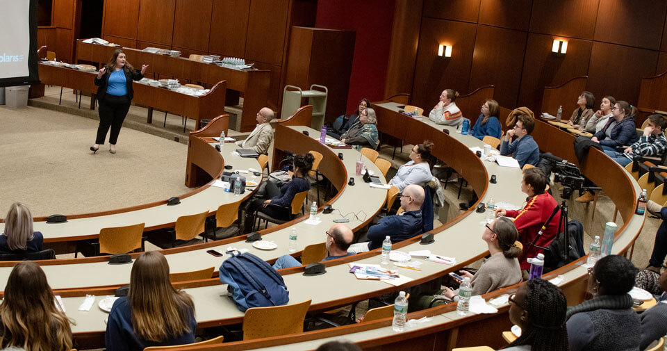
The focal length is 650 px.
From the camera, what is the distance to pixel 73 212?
745cm

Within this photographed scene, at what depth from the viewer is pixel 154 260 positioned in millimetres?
3105

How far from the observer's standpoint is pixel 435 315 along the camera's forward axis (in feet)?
12.2

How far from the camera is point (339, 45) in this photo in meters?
13.0

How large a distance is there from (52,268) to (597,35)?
10258 mm

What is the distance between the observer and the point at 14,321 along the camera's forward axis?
299cm

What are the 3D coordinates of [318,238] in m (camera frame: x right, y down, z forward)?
(-0.13, 0.53, 5.49)

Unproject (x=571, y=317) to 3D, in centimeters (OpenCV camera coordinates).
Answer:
(116, 69, 319)

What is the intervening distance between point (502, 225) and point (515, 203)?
231cm

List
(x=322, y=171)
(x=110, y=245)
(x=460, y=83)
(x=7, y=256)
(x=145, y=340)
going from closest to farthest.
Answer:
(x=145, y=340)
(x=7, y=256)
(x=110, y=245)
(x=322, y=171)
(x=460, y=83)

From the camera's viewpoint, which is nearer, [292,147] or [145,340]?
[145,340]

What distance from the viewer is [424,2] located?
12469mm

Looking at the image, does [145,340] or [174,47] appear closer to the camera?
[145,340]

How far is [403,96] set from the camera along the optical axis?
12.1 m

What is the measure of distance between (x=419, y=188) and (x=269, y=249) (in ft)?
4.46

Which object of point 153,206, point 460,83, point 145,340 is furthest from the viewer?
point 460,83

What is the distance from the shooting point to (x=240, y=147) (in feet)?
29.5

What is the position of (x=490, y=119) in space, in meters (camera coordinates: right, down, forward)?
(2.30, -0.82, 9.54)

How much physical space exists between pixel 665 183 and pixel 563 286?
3.53 m

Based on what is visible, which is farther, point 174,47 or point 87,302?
point 174,47

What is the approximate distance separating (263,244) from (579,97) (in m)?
6.74

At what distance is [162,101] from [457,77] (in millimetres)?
5594

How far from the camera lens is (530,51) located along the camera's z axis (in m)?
12.3
